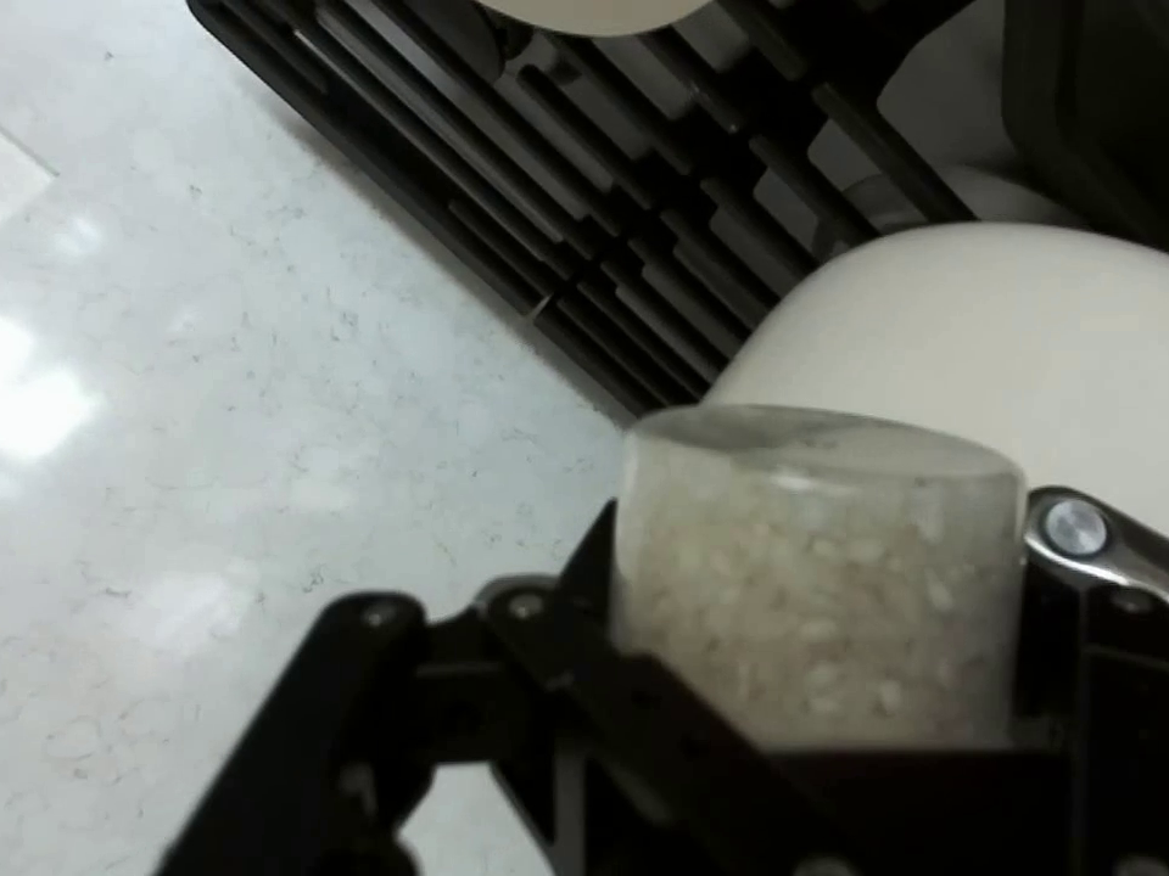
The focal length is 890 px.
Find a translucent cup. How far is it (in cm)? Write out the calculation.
Pixel: (817, 527)
Opposite edges: (618, 570), (1019, 589)
Apparent size = √((1019 - 618)² + (589 - 570)²) = 401 px
Real size ≈ 5.7 cm
Distance from the camera = focal length · real size / apparent size = 890 · 5.7 / 401 = 12.7 cm
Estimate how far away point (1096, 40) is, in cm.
21.1
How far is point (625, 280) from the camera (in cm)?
41.0
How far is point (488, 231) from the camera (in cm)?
46.6
